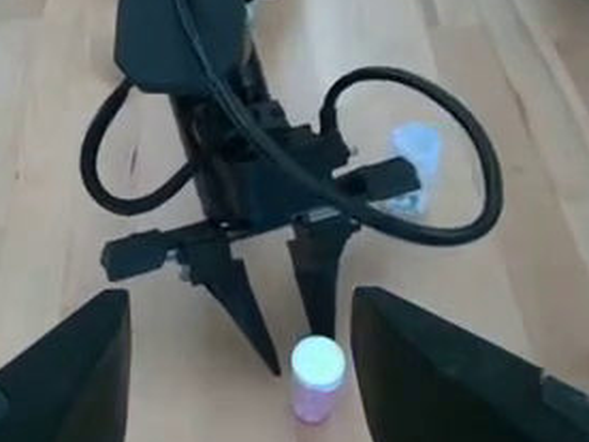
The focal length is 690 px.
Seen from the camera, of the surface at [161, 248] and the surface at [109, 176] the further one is the surface at [109, 176].
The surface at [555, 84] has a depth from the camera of 56 centimeters.
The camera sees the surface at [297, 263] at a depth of 41 centimeters.
